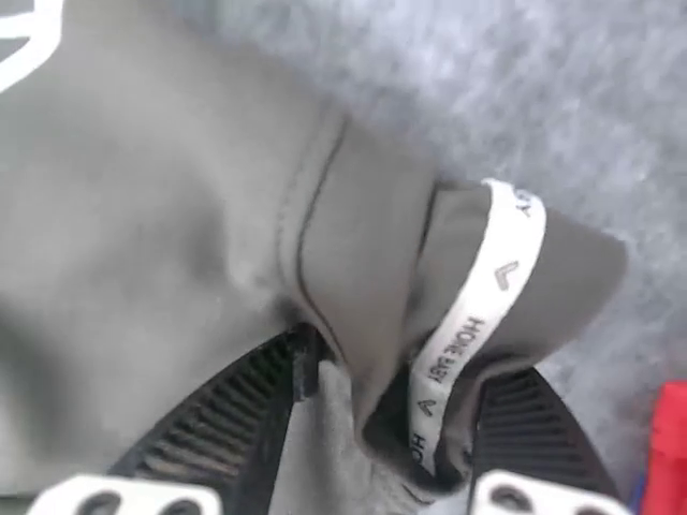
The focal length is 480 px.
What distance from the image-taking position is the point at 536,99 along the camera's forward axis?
0.091m

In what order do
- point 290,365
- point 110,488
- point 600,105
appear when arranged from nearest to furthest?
point 110,488 → point 600,105 → point 290,365

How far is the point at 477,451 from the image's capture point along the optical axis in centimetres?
8.5

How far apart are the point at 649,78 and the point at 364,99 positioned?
0.053 metres

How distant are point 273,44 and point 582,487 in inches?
3.62

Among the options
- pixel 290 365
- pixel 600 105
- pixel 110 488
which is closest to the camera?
pixel 110 488

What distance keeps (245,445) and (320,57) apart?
0.072 meters

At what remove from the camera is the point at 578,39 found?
3.40 inches

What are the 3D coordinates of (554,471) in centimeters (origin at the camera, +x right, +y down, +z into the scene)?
(3.3, 3.5, 8.1)

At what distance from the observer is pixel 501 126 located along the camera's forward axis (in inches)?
3.69

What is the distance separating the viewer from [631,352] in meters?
0.117

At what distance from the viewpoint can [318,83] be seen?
0.299 ft

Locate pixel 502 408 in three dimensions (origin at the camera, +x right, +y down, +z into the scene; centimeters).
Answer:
(3.0, 3.0, 9.6)

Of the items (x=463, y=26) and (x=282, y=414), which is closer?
(x=463, y=26)

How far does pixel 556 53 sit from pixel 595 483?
74 millimetres

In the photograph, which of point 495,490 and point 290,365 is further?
point 290,365

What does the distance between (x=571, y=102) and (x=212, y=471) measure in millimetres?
92

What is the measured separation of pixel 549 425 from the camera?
92 mm

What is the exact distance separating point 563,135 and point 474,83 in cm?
2.0

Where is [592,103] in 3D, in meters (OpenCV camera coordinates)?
(0.045, -0.029, 0.091)

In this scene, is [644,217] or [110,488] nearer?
[110,488]

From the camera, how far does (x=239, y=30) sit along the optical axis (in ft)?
0.287

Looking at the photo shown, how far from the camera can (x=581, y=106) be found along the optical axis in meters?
0.092
